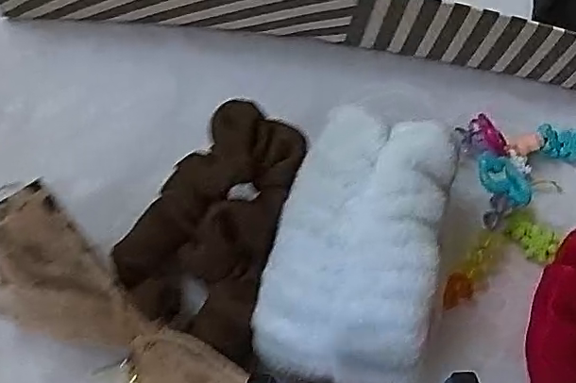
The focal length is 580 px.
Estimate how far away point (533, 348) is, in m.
0.188
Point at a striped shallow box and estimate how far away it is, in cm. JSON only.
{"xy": [213, 3], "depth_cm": 19.2}
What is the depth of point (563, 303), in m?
0.189
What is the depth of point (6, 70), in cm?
18.6
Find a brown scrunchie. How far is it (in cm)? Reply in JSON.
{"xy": [213, 221], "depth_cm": 16.2}
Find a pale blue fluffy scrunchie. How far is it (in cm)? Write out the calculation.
Position in the image: (355, 258)
Edges: (276, 230), (441, 275)
Apparent size = √((441 − 276)² + (275 − 230)²) = 171 px
Actual size ≈ 4.6 cm
Distance = focal length × actual size ÷ apparent size = 580 × 4.6 ÷ 171 = 15.6 cm
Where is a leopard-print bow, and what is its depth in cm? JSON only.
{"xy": [138, 343], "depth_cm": 14.6}
